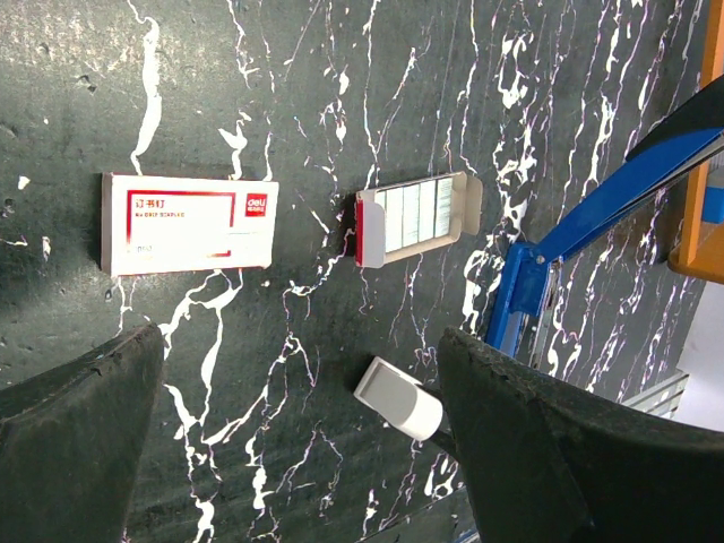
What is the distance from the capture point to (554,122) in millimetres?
357

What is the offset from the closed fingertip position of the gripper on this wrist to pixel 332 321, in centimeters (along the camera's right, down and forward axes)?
(0.2, 0.9, 12.3)

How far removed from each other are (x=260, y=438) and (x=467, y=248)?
7.05 inches

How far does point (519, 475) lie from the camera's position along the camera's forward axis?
0.095m

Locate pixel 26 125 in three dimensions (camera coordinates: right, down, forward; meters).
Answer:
(-0.112, -0.049, 0.151)

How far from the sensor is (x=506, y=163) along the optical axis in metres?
0.334

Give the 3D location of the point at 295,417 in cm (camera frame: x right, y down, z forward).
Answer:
(-3.8, 8.3, 27.5)

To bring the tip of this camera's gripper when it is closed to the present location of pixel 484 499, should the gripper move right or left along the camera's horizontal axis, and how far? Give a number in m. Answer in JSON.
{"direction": "right", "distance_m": 0.047}

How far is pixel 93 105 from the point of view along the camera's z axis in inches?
6.42

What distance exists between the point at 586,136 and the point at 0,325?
396 millimetres

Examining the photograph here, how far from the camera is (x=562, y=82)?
0.349m

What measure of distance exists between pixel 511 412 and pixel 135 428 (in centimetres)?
9.0

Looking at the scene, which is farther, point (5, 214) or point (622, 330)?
point (622, 330)

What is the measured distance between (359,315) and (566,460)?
208 mm

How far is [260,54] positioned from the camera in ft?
0.654

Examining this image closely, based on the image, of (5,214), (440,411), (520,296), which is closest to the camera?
(5,214)

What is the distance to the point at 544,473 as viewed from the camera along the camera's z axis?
0.086m

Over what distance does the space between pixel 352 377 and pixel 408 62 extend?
0.583 ft

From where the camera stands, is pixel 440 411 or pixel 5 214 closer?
pixel 5 214

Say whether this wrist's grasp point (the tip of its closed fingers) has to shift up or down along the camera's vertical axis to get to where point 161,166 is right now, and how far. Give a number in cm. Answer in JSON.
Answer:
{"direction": "up", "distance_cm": 6.0}

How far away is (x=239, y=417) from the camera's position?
0.247 metres

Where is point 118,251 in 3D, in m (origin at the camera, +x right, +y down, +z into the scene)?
(-0.088, -0.007, 0.169)

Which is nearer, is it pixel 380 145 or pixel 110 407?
pixel 110 407

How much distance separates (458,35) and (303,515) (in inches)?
11.70

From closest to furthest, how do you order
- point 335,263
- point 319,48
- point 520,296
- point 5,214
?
point 5,214
point 319,48
point 335,263
point 520,296

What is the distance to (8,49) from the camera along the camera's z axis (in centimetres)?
14.2

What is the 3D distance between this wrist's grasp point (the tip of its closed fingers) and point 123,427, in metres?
0.056
